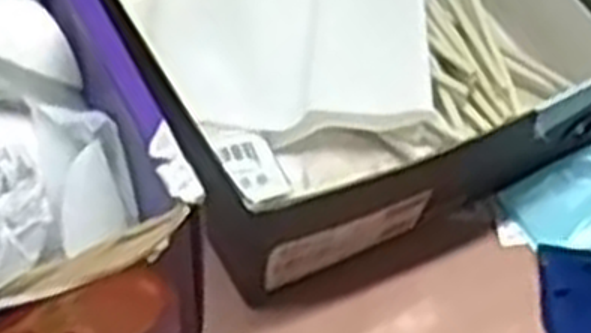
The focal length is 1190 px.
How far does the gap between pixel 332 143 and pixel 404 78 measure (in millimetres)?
59

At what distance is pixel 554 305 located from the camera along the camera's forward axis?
0.69 metres

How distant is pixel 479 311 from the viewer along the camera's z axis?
0.69m

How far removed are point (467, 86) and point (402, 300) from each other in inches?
5.75

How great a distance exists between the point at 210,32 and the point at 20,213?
0.726 feet

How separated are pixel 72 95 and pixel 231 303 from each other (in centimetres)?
14.8

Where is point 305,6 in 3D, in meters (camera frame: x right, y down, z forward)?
(0.006, -0.105, 0.780)

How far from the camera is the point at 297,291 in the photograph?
0.68 m

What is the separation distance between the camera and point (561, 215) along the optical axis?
2.359ft

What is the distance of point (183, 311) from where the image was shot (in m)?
0.62

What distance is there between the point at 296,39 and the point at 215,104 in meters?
0.07

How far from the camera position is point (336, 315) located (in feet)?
2.23

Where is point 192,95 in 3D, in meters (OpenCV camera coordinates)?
(-0.065, -0.045, 0.760)

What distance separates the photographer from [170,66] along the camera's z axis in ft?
2.52

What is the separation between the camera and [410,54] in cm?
73.7

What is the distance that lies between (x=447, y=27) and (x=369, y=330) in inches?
8.29

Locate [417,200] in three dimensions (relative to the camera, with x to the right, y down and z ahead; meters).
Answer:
(0.068, 0.019, 0.668)

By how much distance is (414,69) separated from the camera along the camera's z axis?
730mm
